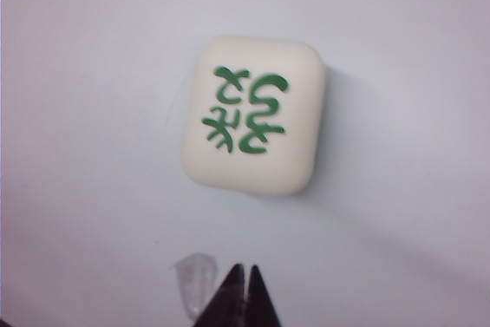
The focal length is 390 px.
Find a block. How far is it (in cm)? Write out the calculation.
Position in the image: (257, 91)
Opposite edges: (242, 191), (264, 39)
Size in pixels = sqrt((264 - 242)**2 + (191 - 39)**2) = 154 px
True size ~ 10.0 cm
Depth = focal length * true size / size in pixels = 390 * 10.0 / 154 = 25.3 cm
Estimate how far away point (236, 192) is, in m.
0.303
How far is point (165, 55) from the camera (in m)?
0.328
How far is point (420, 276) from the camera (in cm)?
27.4
